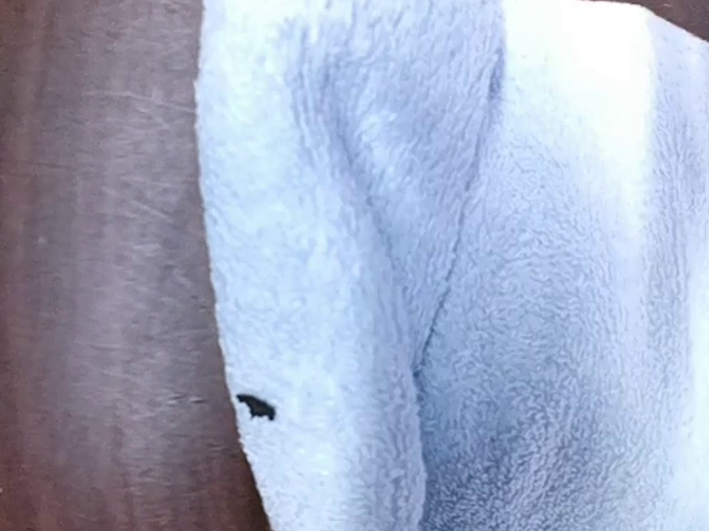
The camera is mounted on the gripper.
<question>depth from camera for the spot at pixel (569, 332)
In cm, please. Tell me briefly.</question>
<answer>Somewhere near 10.2cm.</answer>
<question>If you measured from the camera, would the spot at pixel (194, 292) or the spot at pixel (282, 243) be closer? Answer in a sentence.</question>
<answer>Pretty sure it's the spot at pixel (282, 243).</answer>
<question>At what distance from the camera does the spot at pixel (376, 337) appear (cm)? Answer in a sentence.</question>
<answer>The depth is 6.7cm.</answer>
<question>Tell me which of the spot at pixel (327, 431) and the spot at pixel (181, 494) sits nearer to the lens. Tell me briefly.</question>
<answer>The spot at pixel (327, 431), by the look of it.</answer>
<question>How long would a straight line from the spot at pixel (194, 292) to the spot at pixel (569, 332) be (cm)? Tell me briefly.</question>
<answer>Roughly 8.2cm in a straight line.</answer>
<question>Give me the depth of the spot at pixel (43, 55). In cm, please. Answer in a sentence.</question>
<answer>The camera is 9.1cm from the spot at pixel (43, 55).</answer>
